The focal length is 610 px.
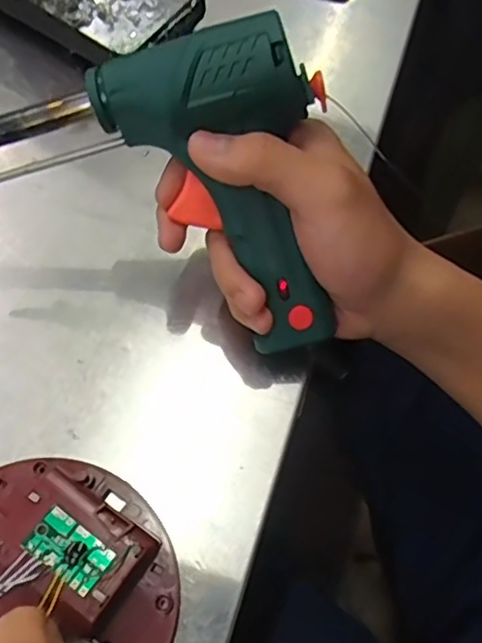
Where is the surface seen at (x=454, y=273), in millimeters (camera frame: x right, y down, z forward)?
(102, -23, 293)

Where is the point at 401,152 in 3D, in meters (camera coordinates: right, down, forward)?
(0.373, -0.388, 1.448)

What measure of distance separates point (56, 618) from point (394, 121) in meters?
1.28

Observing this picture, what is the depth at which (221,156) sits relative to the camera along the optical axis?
25.3 centimetres

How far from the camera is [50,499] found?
26.4 cm

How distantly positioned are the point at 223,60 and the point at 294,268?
0.09 m

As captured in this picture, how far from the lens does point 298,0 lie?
46.4cm

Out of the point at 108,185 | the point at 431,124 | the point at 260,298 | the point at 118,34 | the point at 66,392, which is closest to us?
the point at 260,298

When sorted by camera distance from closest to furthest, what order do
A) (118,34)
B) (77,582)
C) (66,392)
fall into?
1. (77,582)
2. (66,392)
3. (118,34)

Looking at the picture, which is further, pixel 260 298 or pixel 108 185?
pixel 108 185

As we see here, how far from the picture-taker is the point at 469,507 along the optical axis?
462 mm

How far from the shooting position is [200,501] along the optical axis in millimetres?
442

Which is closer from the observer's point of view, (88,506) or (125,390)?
(88,506)

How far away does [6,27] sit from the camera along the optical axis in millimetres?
436

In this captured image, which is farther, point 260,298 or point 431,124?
point 431,124

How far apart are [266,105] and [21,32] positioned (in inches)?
10.06

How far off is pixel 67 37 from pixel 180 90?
7.45 inches

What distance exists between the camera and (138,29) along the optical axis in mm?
419

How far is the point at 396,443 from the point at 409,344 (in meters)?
0.19

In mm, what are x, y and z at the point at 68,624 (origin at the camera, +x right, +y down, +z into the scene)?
(-71, 125, 245)

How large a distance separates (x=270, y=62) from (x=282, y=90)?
0.01 meters

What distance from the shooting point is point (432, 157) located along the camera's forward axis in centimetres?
141.8

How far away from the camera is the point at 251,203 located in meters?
0.28
